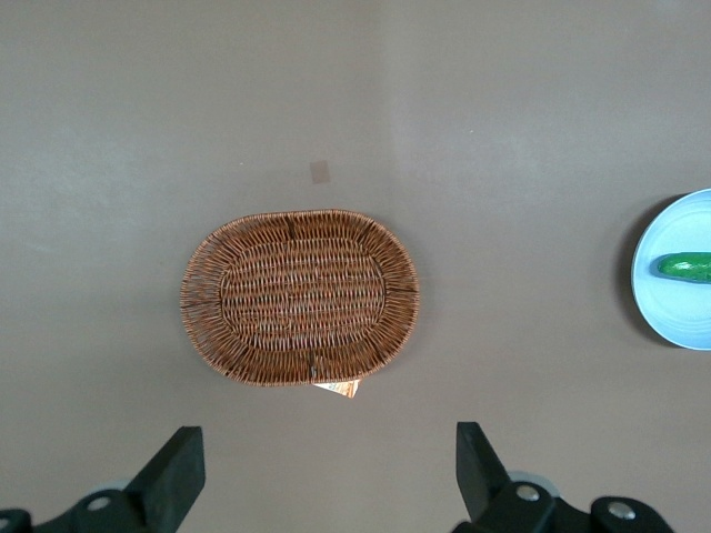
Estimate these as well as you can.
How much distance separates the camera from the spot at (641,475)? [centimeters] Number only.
63.0
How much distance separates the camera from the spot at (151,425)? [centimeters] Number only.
60.1
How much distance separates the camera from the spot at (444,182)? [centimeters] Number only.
57.0
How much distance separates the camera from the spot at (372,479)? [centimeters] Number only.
62.1
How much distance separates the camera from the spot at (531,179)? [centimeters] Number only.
57.2
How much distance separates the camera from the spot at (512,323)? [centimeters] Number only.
59.6
